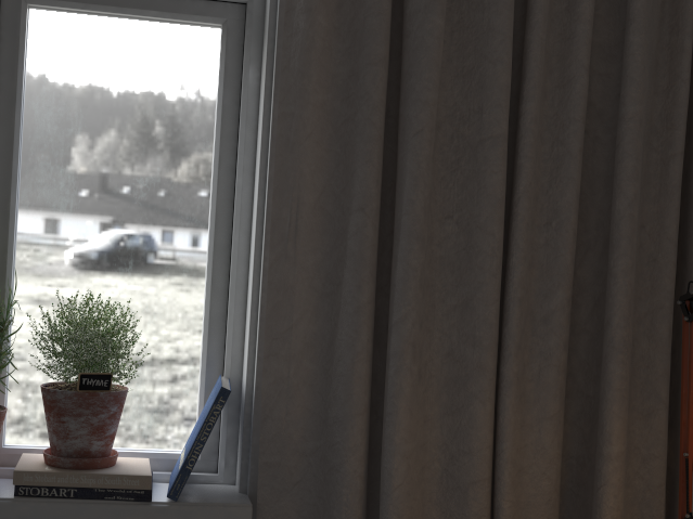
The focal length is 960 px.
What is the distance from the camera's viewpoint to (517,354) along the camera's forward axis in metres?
1.72

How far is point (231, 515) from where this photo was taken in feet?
5.49

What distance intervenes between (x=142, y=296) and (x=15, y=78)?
1.54 ft

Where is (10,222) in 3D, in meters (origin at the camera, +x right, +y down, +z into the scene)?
(-0.63, -0.07, 1.78)

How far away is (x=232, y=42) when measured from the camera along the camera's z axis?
6.13ft

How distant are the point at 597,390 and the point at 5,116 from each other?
1.21 m

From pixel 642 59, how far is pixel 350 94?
53 cm

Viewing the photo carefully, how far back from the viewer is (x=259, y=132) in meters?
1.81

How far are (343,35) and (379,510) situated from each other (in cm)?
86

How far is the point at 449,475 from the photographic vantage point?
171 cm

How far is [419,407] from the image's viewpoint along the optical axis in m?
1.69

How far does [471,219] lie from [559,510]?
0.56m

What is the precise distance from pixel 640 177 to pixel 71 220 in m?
1.06

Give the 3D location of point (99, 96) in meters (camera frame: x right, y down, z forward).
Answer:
(-0.47, -0.31, 1.84)

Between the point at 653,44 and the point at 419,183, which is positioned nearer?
the point at 419,183

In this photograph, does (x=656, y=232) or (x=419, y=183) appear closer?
(x=419, y=183)

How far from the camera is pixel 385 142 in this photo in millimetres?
1771

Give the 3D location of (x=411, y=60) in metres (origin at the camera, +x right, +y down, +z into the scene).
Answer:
(0.11, -0.34, 1.69)

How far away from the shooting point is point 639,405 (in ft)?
5.85

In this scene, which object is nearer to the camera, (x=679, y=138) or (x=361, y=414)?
(x=361, y=414)

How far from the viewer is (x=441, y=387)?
5.67 feet
